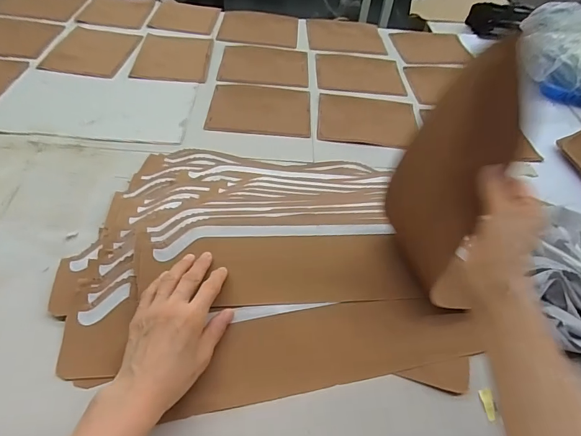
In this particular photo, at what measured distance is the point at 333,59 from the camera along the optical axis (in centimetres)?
89.5

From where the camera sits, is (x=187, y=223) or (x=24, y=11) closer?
(x=187, y=223)

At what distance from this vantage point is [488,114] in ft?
1.224

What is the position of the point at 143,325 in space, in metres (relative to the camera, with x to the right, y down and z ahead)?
(-0.133, 0.097, 0.358)

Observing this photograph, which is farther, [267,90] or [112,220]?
[267,90]

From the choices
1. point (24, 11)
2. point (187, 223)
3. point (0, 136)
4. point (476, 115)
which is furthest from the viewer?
point (24, 11)

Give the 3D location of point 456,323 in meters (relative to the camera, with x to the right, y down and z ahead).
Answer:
(0.176, 0.112, 0.418)

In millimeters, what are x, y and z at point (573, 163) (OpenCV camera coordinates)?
(480, -93, 668)

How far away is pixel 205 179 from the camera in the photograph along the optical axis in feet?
1.847

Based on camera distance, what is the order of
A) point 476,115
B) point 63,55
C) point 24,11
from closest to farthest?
point 476,115
point 63,55
point 24,11

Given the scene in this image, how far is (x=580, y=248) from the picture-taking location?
526mm

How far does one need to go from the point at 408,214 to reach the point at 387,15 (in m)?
2.055

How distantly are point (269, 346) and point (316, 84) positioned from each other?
1.871ft

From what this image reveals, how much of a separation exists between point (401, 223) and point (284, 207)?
15.0 centimetres

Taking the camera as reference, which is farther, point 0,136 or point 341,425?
point 0,136

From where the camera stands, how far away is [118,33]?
88.3cm

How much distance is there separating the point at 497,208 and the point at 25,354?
47.8cm

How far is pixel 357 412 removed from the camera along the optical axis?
1.284 ft

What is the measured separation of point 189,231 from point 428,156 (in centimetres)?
28.5

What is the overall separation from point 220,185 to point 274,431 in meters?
0.318

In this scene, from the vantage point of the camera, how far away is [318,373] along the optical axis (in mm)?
422

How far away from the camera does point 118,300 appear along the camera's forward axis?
0.423 metres

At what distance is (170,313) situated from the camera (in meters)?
0.360
